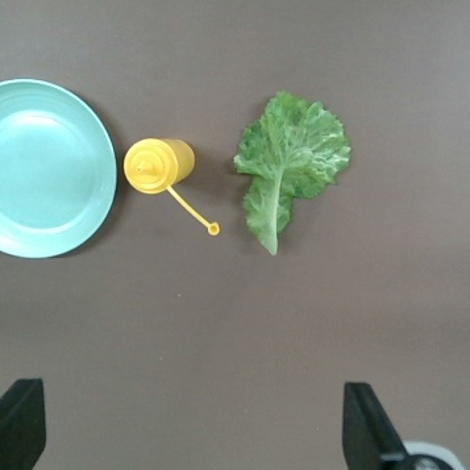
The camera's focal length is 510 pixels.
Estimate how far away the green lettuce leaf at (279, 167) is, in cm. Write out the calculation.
Physical size: about 14.1 cm
Opposite edges: (244, 210), (327, 111)
Size in pixels = sqrt((327 - 244)^2 + (210 - 111)^2) = 129 px
Distance = focal length * physical size / size in pixels = 510 * 14.1 / 129 = 55.7 cm
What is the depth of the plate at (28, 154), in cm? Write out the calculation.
Physical size: about 19.9 cm
Opposite edges: (29, 79), (29, 257)
Size in pixels = 257 - 79 = 178 px
Distance = focal length * physical size / size in pixels = 510 * 19.9 / 178 = 57.0 cm
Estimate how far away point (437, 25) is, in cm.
54.7
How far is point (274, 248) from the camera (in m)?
0.551
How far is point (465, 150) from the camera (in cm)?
56.6
